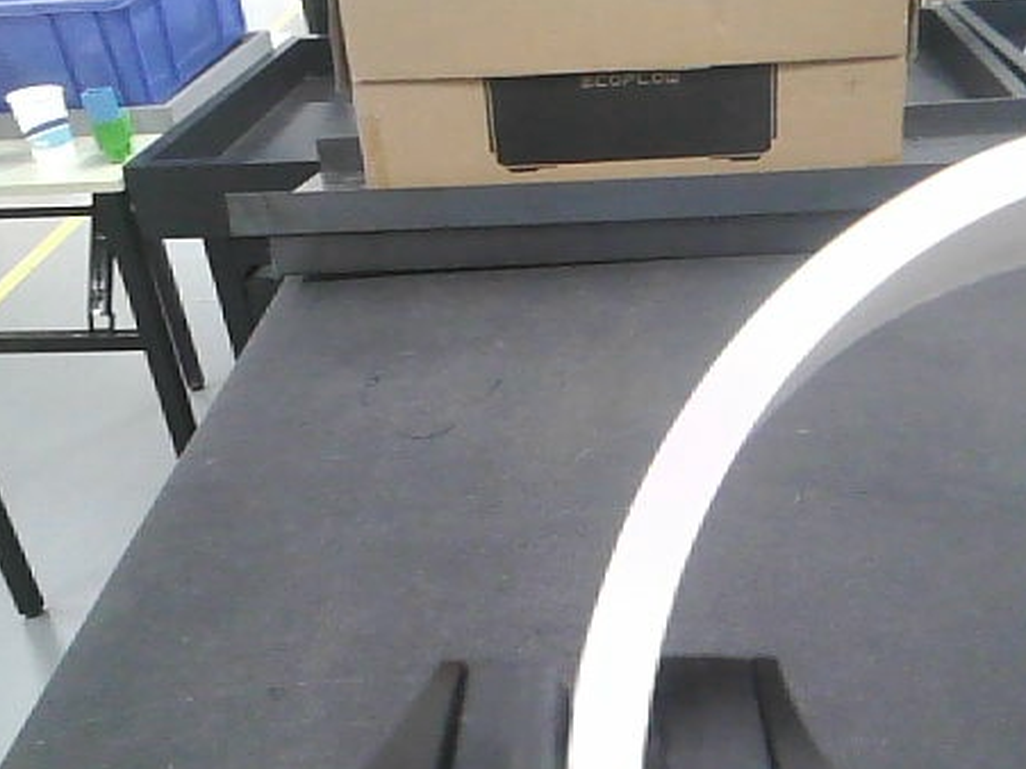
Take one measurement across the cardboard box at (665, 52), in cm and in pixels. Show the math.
Real size ≈ 46.8 cm
Edge pixels: (346, 52), (904, 52)
Apparent size = 904 - 346 = 558 px
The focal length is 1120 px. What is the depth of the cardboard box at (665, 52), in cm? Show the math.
Distance from the camera = focal length · real size / apparent size = 1120 · 46.8 / 558 = 93.9 cm
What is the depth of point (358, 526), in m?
0.703
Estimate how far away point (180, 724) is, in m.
0.566
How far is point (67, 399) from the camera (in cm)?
249.7
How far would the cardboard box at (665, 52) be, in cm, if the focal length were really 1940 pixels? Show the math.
Distance from the camera = focal length · real size / apparent size = 1940 · 46.8 / 558 = 162.7 cm
